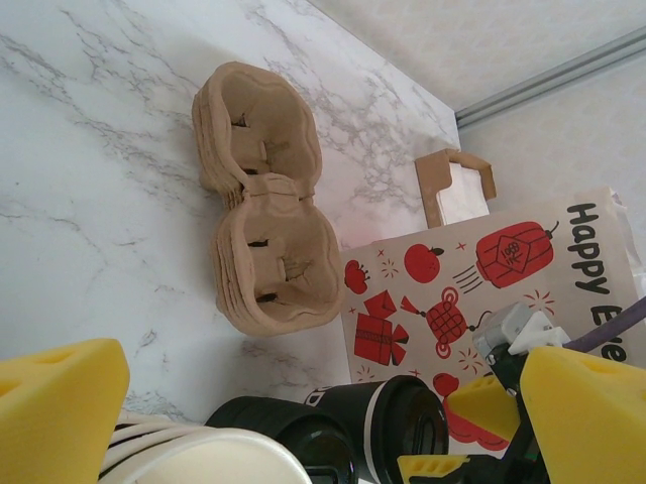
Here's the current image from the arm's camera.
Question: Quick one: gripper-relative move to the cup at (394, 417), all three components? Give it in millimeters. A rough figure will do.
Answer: right 50; down 182; forward 119

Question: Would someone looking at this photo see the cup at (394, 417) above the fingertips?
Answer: no

